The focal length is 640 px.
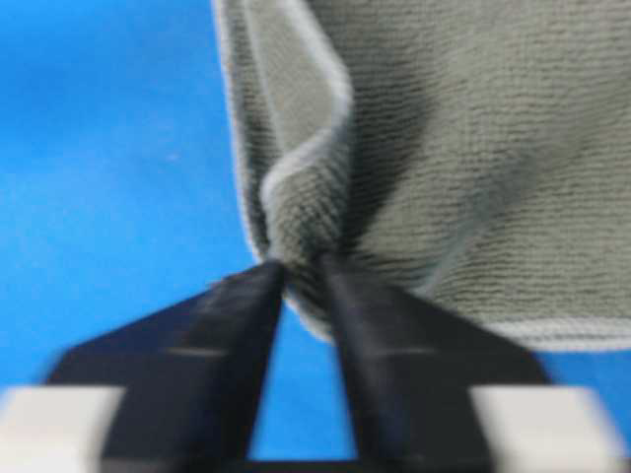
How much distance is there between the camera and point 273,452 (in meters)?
0.218

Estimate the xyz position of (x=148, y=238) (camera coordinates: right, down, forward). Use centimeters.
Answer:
(-5.5, -0.2, 21.7)

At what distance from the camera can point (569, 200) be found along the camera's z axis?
0.184 m

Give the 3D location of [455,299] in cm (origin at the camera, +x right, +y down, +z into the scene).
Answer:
(4.2, 1.6, 18.9)

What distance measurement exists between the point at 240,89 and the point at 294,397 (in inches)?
3.99

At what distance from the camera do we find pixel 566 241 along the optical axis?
0.603ft

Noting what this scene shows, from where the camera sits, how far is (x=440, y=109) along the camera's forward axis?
18.4 cm

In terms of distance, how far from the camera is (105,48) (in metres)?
0.210

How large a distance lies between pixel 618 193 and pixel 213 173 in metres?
0.122

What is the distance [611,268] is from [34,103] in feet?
0.632

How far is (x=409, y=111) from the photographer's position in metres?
0.186

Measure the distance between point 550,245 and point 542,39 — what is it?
0.058 meters

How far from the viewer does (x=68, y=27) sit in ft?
0.699

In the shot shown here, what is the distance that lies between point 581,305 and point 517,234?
0.090ft

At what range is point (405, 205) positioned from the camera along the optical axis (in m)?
0.184

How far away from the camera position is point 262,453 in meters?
0.219

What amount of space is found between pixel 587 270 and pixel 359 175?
71mm

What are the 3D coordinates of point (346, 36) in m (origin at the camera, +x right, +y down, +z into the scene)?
(0.010, -0.061, 0.186)
